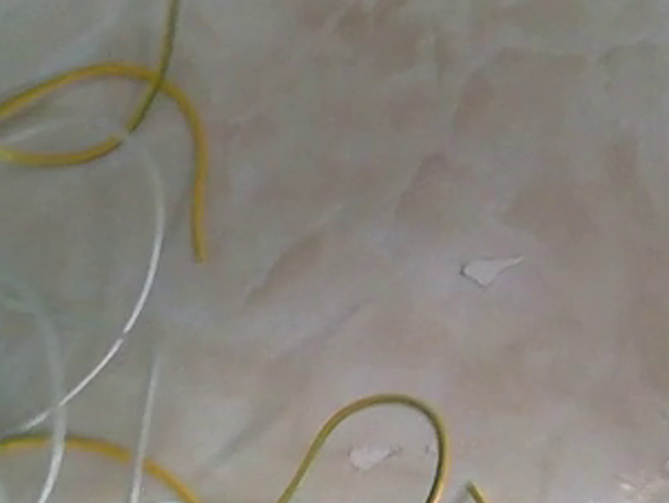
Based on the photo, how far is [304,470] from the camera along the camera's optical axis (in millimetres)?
195

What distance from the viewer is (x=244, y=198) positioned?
199mm

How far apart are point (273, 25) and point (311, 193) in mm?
40

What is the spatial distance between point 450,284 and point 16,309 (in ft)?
0.31

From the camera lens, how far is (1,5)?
0.635 ft

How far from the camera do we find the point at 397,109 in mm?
209

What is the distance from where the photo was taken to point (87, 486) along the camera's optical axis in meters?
0.19

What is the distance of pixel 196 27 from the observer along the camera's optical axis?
0.661 ft

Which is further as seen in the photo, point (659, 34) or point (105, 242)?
point (659, 34)

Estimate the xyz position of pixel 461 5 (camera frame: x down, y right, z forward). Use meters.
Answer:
(-0.061, 0.032, 0.216)

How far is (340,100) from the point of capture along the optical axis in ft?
0.68

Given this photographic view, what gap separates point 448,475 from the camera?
0.659 ft

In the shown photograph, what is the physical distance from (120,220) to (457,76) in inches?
3.39

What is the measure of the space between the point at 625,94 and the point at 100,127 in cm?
13.0

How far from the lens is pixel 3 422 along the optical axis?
0.604 ft

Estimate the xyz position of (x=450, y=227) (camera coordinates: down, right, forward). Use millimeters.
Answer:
(-6, 28, 208)

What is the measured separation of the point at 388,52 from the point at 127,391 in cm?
9.8

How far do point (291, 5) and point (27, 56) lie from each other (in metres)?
0.06

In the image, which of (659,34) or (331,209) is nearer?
(331,209)

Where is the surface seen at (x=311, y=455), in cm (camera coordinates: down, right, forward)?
(4.5, -0.5, 19.5)
